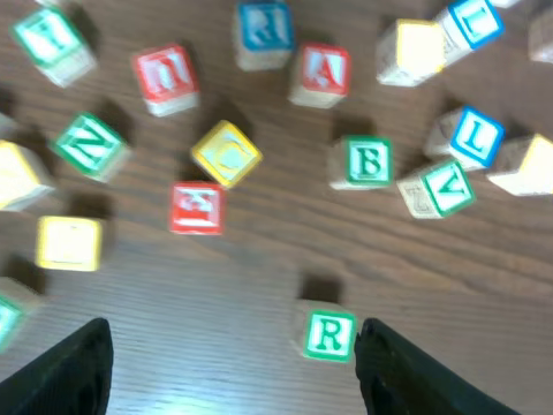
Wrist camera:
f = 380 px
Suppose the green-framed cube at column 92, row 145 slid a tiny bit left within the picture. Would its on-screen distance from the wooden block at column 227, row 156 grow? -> Yes
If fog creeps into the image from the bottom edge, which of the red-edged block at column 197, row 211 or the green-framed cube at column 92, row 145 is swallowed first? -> The red-edged block
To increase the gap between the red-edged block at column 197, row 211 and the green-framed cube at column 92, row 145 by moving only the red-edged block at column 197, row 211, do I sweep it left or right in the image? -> Right
